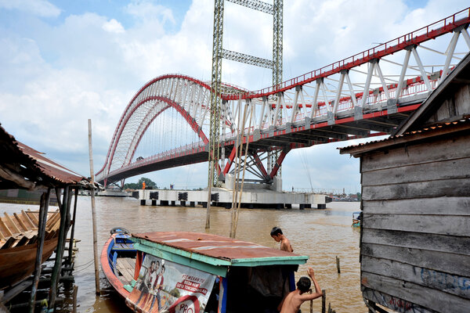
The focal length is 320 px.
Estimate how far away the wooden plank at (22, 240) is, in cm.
580.9
